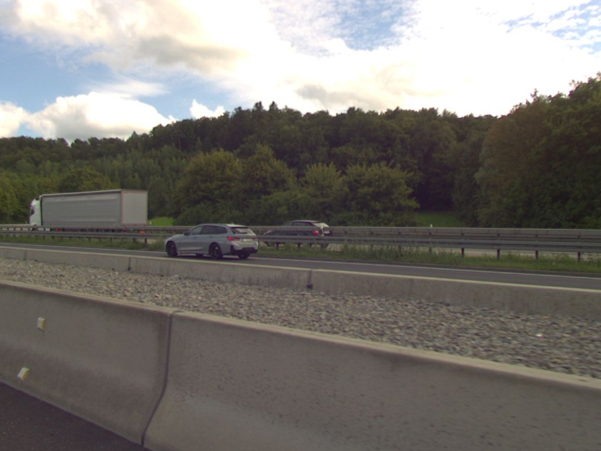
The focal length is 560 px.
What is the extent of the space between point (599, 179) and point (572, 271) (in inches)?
734

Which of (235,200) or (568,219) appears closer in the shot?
(568,219)

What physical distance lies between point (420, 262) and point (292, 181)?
34343 millimetres

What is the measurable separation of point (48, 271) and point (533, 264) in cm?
1570

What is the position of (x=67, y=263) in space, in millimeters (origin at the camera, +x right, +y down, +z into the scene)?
(-4000, 631, 9508)

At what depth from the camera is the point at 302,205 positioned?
48.1m

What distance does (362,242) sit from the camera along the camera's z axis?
75.2 feet

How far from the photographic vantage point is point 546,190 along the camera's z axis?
35058mm

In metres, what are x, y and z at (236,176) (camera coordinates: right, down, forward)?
(-6.49, -4.80, 56.52)

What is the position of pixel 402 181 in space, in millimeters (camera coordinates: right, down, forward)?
(8156, -3393, 44987)

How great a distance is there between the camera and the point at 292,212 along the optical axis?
48.5 metres

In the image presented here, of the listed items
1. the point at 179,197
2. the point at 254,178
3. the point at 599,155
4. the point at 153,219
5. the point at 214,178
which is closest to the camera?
the point at 599,155

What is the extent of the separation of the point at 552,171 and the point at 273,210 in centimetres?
2345

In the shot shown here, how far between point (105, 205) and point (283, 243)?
29767 mm

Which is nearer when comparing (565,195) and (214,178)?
(565,195)

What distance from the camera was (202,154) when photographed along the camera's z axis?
6219cm

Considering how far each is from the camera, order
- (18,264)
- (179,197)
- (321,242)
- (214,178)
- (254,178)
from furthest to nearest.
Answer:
(179,197), (214,178), (254,178), (321,242), (18,264)

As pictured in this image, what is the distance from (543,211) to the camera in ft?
115

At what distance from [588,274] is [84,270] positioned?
15.0 m

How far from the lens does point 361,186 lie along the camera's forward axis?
46880 mm

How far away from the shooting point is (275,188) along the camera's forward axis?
5414cm

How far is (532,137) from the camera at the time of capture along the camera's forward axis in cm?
3672

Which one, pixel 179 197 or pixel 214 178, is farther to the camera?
pixel 179 197
